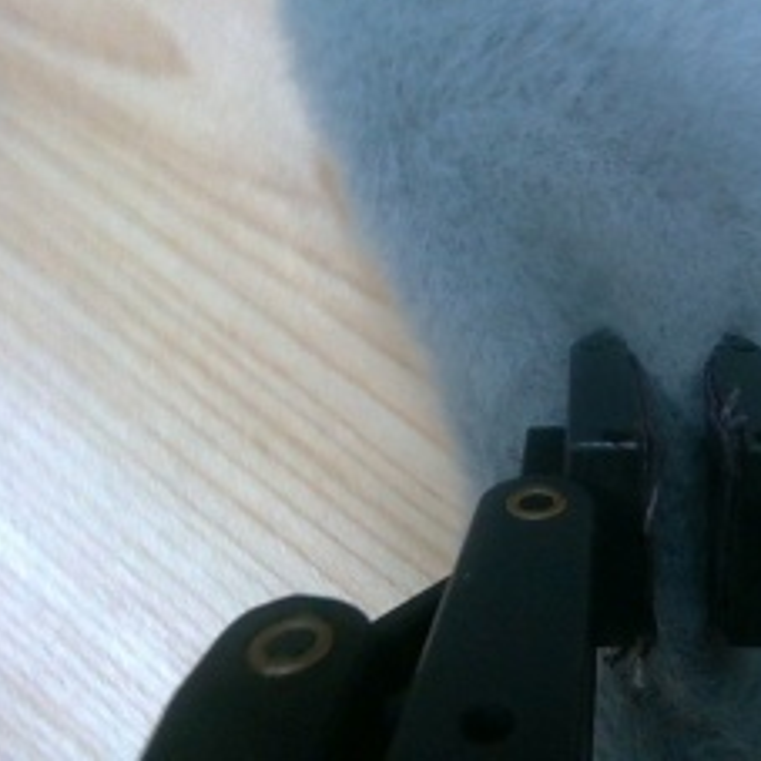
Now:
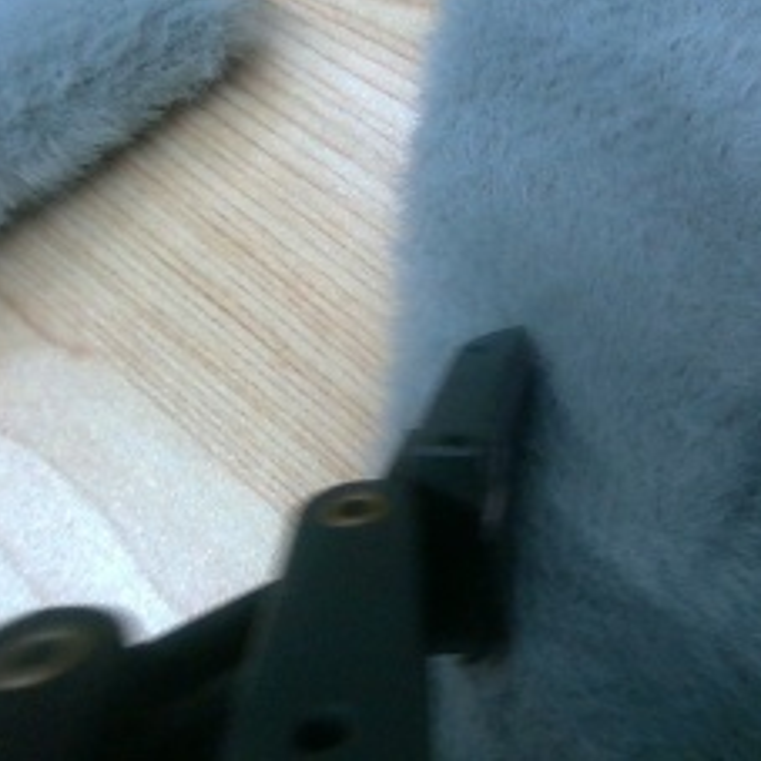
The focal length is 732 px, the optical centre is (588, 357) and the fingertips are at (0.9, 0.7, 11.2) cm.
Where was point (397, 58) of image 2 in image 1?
[97, 130]
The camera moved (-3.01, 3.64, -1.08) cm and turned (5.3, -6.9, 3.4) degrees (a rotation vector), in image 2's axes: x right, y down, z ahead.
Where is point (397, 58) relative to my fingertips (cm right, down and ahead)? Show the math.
Match in image 1: (97, 130)
Lens distortion: small
Without the rotation = (97, 130) rotated by (-5.3, 6.9, -3.4) degrees = (215, 239)
Parallax in x = 215 - 397 = -182 px
Pixels from centre = 215 - 588 = -373 px
Depth = (focal length · move right - pixels from centre · move ahead) / parallax = (732 · (-3.01) - (-373) · (-1.08)) / (-182) = (-2203.32 - 402.84) / (-182) = -2606.16 / (-182) = 14.3 cm
Right of the camera = (x - centre x) · depth / focal length = (397 - 588) · 14.3 / 732 = -3.7 cm
Down from the camera = (y - centre y) · depth / focal length = (58 - 357) · 14.3 / 732 = -5.8 cm
Offset = (right, down, depth) - fingertips = (-3.7, -5.8, 14.3) - (0.9, 0.7, 11.2) = (-4.6, -6.5, 3.1) cm
If I closed now, would that point be between the fingertips? no
